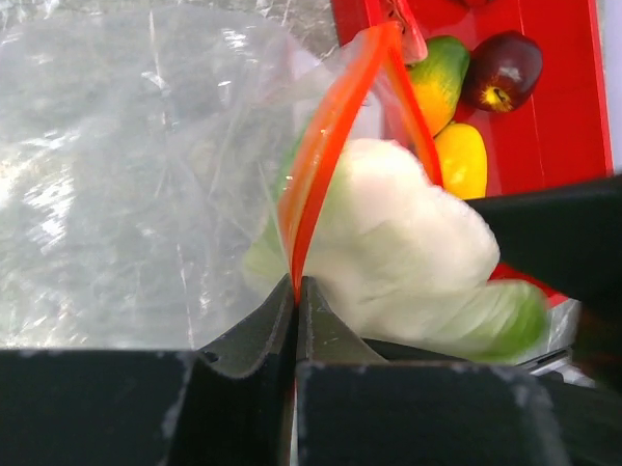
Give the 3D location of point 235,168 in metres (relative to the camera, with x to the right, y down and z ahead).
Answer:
(-0.064, -0.054, 0.345)

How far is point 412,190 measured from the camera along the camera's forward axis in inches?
6.08

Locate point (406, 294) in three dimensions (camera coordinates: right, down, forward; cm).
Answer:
(3.7, 2.4, 15.6)

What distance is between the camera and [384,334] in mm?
155

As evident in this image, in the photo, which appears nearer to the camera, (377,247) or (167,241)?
(377,247)

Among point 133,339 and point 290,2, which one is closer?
point 133,339

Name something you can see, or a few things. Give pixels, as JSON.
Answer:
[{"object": "clear bag", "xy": [141, 172]}]

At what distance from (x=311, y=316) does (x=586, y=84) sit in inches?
18.14

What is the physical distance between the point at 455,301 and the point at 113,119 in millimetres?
276

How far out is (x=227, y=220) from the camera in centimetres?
34.4

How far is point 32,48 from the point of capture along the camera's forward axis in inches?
11.11

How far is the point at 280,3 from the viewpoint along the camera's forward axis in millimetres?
356

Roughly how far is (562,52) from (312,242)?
43.2 cm

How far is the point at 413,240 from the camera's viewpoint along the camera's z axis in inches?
6.04

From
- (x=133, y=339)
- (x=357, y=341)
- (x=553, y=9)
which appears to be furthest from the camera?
(x=553, y=9)

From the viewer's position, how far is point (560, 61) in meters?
0.432

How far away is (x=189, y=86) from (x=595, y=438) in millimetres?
331

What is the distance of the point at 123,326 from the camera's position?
0.314 m
